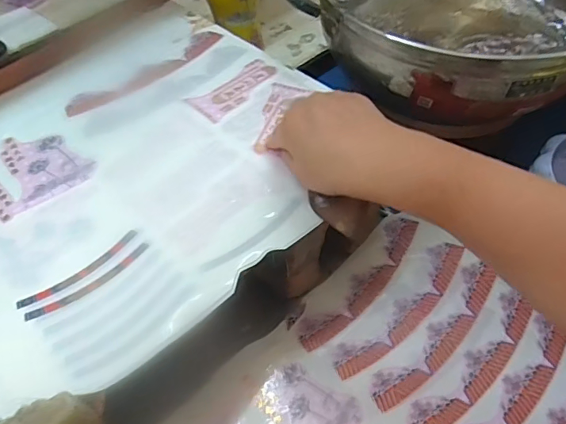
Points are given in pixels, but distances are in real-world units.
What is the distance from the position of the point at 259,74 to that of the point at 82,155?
0.692 feet

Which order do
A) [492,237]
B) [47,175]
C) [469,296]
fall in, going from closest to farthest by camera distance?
[492,237] → [47,175] → [469,296]

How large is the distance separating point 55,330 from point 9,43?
40.6 centimetres

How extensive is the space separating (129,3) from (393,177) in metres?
0.49

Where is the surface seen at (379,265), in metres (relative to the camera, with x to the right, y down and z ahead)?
(0.109, 0.063, 0.536)

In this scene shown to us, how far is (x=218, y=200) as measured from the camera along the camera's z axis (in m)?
0.43

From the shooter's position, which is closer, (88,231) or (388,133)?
(388,133)

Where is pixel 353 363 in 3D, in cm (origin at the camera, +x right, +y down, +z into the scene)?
(7.0, 15.3, 45.6)

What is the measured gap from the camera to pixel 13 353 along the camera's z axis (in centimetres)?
33.5

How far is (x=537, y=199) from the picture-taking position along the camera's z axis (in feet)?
0.98

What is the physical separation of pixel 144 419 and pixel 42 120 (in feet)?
1.10

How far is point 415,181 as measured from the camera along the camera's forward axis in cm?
32.5

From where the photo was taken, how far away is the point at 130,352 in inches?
13.19

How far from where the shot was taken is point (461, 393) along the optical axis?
438 millimetres

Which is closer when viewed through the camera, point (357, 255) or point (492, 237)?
point (492, 237)

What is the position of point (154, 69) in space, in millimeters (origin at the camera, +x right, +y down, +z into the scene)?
(-150, -161, 558)

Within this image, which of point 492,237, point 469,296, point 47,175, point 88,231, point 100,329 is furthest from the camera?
point 469,296

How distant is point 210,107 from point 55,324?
26.9cm

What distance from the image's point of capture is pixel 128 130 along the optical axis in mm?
492

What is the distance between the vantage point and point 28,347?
0.34 m

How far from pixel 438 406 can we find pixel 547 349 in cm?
13.3

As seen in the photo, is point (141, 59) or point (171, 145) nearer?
point (171, 145)

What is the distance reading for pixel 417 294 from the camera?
507mm
